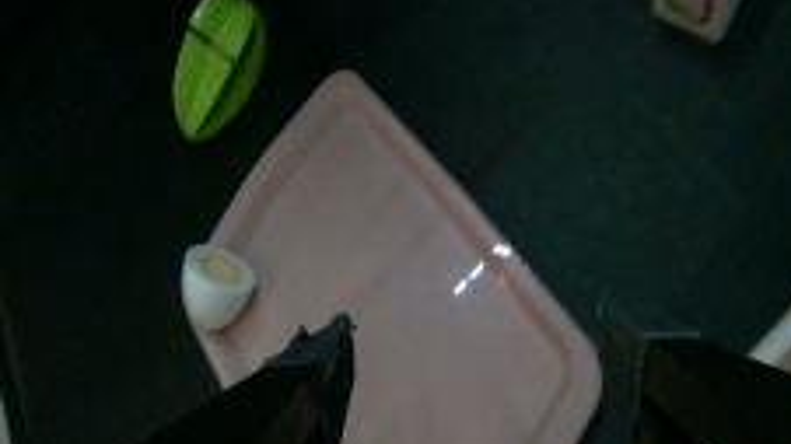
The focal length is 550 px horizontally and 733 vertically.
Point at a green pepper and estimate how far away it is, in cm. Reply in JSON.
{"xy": [218, 61], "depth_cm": 35.1}
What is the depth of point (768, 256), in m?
0.236
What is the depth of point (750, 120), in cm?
25.5
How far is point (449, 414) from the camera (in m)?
0.265
